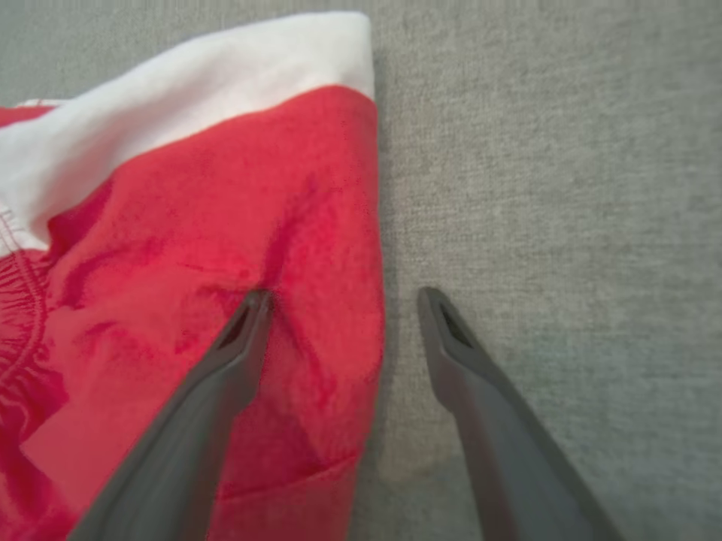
what depth is pixel column 69, row 212 at
Round it. Tell me briefly.
About 4 inches.
Estimate the distance from the camera to pixel column 246, row 95. Round it. Tell me briefly.
4 inches or so.
Depth to pixel column 389, row 447, please. Round it. Tell me briefly.
4 inches, roughly.
Would you say pixel column 522, row 105 lies more than 8 inches from where the camera is? Answer yes or no.
no
Taking depth into account, what's the distance between pixel column 408, row 176 and pixel column 389, row 447? Round it. Answer in a sentence.
I'd say 3 inches.
Please report the distance between the lens and pixel column 408, row 176. Round it. Answer in a sentence.
The depth is 4 inches.
